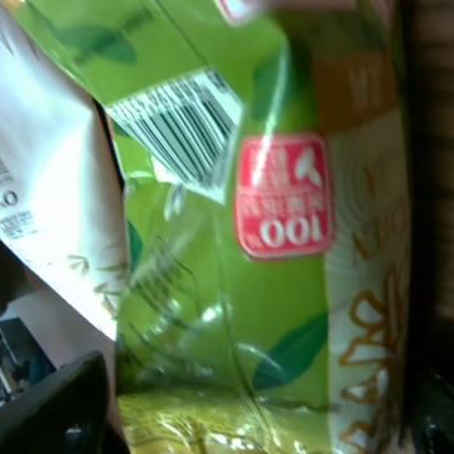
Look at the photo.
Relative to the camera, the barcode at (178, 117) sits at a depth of 7.2 centimetres.
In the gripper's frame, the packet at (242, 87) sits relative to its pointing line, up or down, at 6.4 centimetres up.
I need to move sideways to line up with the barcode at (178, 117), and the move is 1.3 centimetres left.
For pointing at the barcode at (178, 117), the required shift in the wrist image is up.
